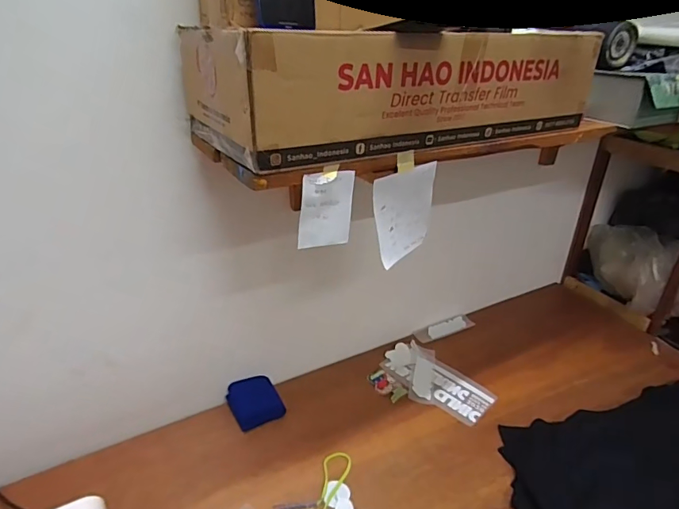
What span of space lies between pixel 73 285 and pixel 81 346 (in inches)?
5.13

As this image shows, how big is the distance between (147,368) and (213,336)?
15.6cm

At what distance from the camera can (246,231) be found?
1.03 metres

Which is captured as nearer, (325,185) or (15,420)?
(325,185)

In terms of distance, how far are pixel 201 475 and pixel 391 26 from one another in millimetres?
905

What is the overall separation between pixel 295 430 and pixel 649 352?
3.381 feet

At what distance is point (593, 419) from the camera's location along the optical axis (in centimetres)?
98.0

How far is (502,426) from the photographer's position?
105.3 cm

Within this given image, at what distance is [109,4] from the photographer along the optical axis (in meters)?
0.83

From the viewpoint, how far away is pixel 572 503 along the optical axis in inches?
32.69

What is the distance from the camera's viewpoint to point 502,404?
3.668 feet

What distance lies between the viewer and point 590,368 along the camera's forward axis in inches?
49.03

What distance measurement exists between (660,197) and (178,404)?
163.9 centimetres

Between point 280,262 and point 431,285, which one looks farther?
point 431,285

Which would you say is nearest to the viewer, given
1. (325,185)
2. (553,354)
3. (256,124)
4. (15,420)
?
(256,124)

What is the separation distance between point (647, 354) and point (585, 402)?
1.101 feet

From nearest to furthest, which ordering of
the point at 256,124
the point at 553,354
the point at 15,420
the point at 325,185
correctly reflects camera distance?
the point at 256,124, the point at 325,185, the point at 15,420, the point at 553,354

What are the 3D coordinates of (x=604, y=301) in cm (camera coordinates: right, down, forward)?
(89.5, 16.0, 153.5)

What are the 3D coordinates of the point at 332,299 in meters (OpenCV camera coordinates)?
(-0.018, 0.118, 1.192)

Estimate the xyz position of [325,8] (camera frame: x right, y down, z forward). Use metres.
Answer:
(-0.019, -0.336, 0.619)

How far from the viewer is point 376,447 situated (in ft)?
3.24

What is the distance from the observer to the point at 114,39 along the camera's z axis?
2.822ft

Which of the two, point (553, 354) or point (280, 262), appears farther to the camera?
point (553, 354)
